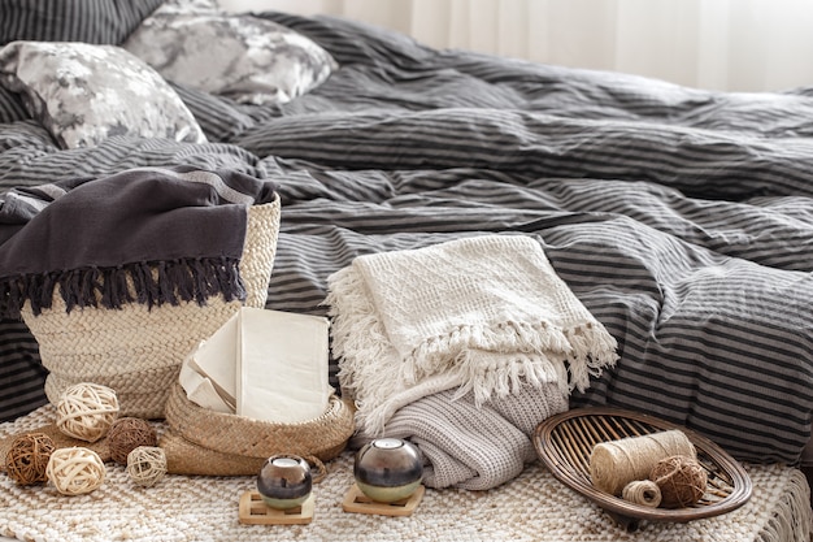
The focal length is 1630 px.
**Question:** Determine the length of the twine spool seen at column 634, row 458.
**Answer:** 0.4 feet

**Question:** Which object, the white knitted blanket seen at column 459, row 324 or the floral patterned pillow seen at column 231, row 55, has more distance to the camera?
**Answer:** The floral patterned pillow

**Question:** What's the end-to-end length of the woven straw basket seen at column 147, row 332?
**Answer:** 1.2 feet

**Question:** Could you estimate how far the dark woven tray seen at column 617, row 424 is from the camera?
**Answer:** 7.4 feet

